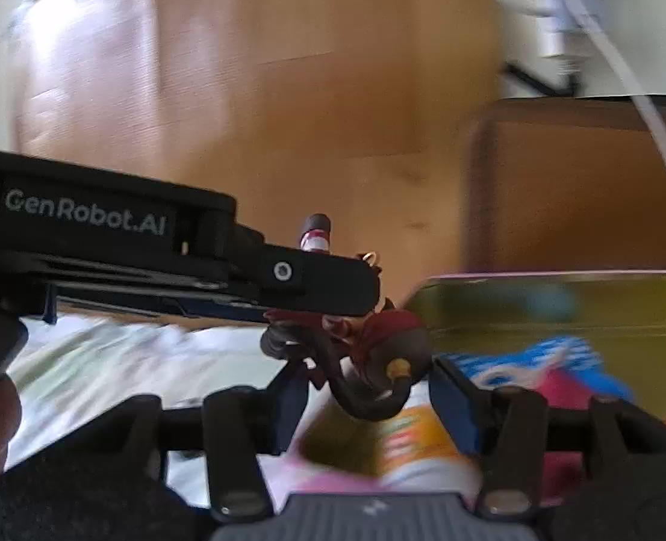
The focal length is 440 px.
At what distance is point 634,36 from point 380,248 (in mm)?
409

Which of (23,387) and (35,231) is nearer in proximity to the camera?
(35,231)

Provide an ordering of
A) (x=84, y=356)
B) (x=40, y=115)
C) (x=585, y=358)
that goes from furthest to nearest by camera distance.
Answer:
1. (x=40, y=115)
2. (x=84, y=356)
3. (x=585, y=358)

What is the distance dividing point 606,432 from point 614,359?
0.350 meters

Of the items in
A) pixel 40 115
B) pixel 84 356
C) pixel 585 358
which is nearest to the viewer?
pixel 585 358

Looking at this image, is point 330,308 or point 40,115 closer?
point 330,308

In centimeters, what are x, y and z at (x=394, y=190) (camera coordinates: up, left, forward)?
(9.0, -6.8, 49.3)

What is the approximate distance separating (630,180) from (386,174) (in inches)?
10.92

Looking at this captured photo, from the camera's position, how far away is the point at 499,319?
0.436m

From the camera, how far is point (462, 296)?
444 millimetres

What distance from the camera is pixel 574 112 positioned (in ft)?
1.341

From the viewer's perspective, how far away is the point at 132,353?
494 mm

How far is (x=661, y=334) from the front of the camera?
14.23 inches

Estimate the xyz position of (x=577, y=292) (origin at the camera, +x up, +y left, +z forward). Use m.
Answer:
(-0.022, -0.239, 0.393)

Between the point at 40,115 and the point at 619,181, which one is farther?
the point at 40,115

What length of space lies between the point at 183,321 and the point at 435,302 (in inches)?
13.59

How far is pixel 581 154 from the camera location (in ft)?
1.351

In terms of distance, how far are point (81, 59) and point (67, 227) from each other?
64.5cm

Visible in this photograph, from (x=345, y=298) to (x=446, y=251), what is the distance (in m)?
0.402

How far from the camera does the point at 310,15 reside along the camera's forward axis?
0.447m

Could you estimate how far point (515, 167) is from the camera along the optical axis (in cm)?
43.5

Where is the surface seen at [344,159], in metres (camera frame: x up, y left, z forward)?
(0.124, -0.011, 0.489)

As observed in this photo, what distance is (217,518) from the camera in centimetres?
5.5
